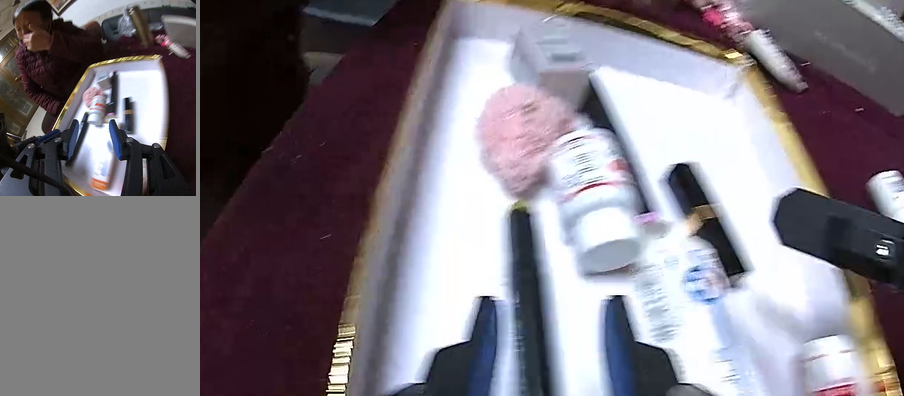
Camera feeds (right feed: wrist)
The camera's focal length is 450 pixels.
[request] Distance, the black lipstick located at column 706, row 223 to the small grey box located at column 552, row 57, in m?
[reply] About 0.123 m.
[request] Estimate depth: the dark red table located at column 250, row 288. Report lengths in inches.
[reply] About 6.1 in.
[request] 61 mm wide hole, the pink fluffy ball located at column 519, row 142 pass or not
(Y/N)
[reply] Y.
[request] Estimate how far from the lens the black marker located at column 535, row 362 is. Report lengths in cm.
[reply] About 15.1 cm.
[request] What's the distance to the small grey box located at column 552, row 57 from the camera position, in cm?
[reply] About 24.6 cm.
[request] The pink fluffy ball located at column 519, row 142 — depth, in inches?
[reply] About 8.3 in.
